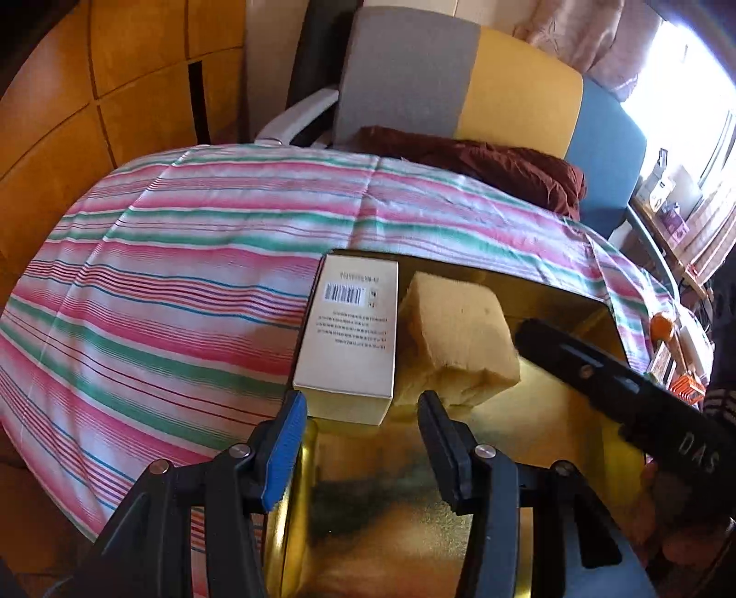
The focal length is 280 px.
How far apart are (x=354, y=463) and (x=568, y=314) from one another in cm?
22.3

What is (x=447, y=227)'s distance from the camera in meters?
0.282

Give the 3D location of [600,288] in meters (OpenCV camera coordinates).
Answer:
(0.319, -0.044, 0.277)

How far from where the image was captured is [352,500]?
0.149m

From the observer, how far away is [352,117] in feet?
2.292

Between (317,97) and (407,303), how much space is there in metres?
0.729

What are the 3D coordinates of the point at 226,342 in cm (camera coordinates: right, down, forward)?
(-10.0, 1.5, 19.1)

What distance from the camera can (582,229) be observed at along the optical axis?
1.178ft

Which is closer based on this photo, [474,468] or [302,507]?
[474,468]

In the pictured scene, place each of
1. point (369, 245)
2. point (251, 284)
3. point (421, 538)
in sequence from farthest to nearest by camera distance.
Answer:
point (369, 245)
point (251, 284)
point (421, 538)

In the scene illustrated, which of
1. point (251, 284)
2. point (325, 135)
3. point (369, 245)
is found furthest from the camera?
point (325, 135)

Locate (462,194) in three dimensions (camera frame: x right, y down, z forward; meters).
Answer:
(0.133, -0.169, 0.332)

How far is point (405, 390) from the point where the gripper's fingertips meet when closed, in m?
0.036

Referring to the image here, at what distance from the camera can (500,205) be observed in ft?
1.098

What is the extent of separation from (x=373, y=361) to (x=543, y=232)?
0.330 m

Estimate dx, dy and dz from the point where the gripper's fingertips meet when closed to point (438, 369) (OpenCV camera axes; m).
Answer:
(0.038, -0.011, 0.006)

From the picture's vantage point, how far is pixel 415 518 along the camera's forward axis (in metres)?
0.146

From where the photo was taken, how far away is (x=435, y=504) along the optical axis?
5.98 inches

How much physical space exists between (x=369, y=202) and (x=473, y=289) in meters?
0.174

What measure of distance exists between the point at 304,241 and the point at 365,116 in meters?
0.705

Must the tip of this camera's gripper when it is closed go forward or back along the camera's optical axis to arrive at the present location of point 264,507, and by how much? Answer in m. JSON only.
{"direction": "back", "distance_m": 0.071}

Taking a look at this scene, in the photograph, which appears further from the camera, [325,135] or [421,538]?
[325,135]

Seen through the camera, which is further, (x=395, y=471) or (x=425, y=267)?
(x=425, y=267)

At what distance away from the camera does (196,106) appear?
0.611 metres

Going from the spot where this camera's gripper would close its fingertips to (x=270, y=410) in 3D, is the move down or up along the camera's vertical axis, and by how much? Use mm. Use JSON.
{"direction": "down", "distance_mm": 23}

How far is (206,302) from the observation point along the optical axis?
0.206m

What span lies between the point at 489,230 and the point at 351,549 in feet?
1.088
